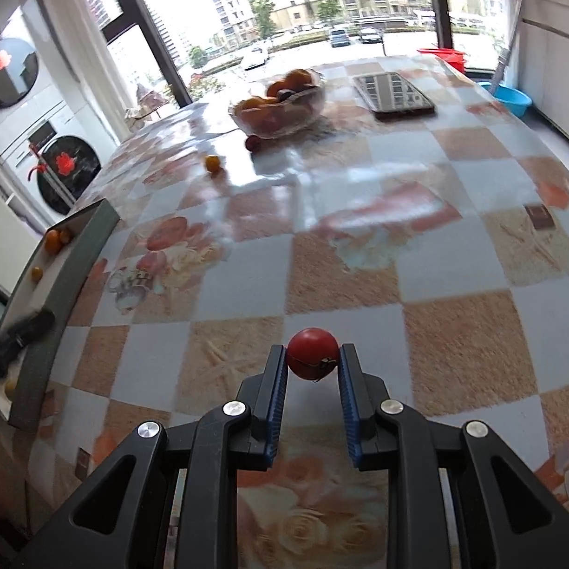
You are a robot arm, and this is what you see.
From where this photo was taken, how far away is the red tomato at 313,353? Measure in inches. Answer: 4.5 in.
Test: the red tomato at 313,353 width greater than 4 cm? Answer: No.
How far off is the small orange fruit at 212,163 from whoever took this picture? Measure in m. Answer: 0.281 m.
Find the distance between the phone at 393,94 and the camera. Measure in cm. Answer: 29.0 cm.
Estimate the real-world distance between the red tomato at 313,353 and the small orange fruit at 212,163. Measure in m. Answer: 0.256 m.
